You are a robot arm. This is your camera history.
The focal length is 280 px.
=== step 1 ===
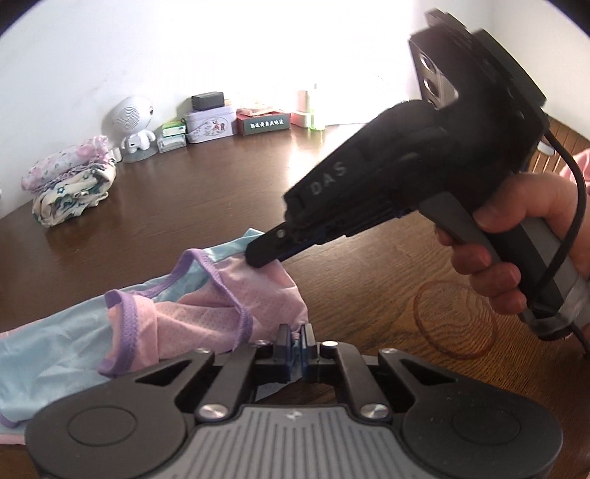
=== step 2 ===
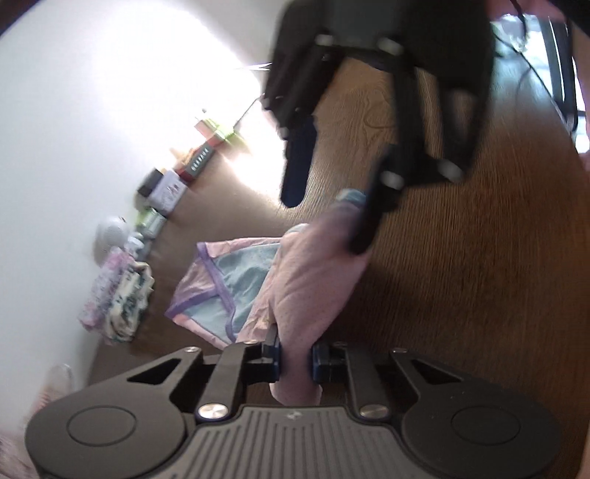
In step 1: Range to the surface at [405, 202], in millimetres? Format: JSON {"answer_mm": 123}
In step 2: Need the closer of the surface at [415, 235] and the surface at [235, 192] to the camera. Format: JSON {"answer": "surface at [415, 235]"}
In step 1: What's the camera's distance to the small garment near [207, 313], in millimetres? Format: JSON {"answer_mm": 168}
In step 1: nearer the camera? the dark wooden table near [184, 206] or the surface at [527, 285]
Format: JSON {"answer": "surface at [527, 285]"}
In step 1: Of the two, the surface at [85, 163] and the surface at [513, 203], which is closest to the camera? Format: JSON {"answer": "surface at [513, 203]"}
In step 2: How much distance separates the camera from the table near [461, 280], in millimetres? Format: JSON {"answer_mm": 145}
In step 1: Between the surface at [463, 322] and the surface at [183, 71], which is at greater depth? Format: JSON {"answer": "surface at [183, 71]"}
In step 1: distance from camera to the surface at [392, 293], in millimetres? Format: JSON {"answer_mm": 202}
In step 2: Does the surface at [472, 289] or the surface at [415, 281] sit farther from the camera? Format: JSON {"answer": "surface at [415, 281]"}
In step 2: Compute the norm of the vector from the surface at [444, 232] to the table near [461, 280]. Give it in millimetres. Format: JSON {"answer_mm": 39}
